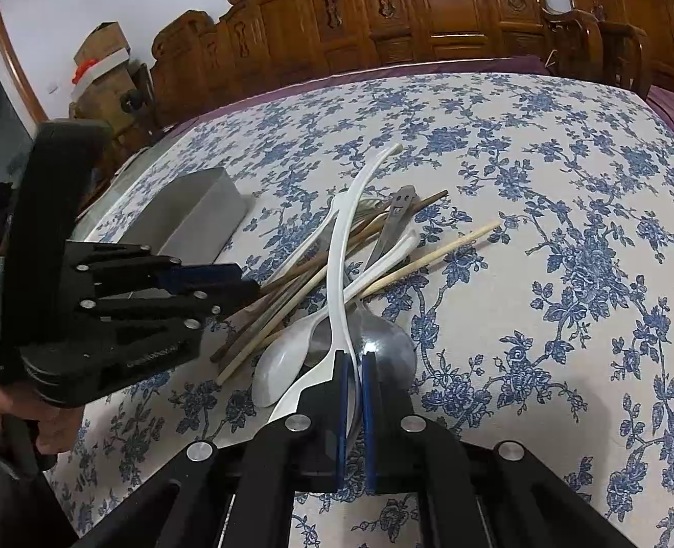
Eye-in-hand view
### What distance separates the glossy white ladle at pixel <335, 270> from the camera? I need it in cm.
Approximately 12.9 cm.

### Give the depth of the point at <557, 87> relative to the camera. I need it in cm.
34.8 cm from the camera.

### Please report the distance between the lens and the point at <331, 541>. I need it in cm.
Approximately 11.5 cm.

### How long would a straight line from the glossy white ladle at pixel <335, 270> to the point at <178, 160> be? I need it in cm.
My estimate is 63.5 cm.

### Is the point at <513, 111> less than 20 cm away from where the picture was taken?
No

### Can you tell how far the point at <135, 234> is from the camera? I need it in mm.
Around 315 mm.

